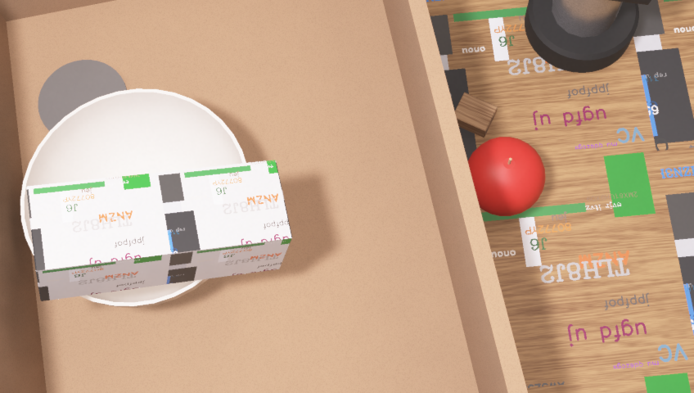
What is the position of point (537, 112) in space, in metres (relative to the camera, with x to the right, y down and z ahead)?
(0.182, -0.080, 1.015)

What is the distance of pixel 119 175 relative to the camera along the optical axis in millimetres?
995

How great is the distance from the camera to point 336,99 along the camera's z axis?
1023mm

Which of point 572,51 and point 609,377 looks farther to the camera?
point 572,51

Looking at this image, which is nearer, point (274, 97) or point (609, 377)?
point (609, 377)

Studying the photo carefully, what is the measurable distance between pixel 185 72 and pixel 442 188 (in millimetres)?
301

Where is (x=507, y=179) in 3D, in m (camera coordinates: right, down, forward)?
(0.140, -0.015, 0.925)

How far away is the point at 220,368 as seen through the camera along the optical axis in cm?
94.0

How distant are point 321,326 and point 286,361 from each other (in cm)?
4.4

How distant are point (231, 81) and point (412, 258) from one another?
0.818ft

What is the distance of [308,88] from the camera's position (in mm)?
1027

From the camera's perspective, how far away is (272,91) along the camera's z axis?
1.028 m

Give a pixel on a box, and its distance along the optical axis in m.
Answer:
[157, 228], 0.809 m

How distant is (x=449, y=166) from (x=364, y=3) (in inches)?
11.58

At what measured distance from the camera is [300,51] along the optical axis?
1041 millimetres

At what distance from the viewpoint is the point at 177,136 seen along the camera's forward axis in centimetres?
98.4

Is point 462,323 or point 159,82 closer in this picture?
point 462,323

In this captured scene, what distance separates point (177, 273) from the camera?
2.777 ft
